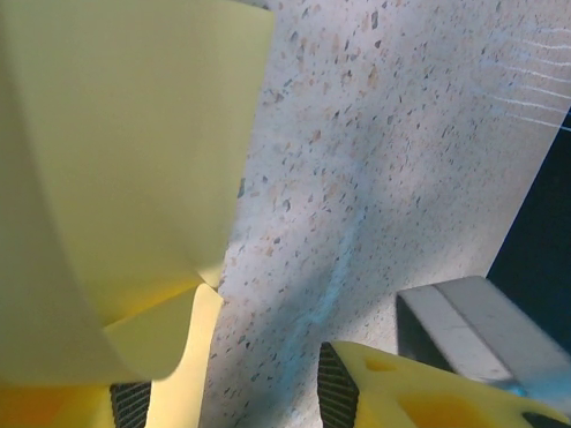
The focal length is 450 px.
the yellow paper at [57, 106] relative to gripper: Left by 0.02 m, up by 0.06 m and back by 0.01 m
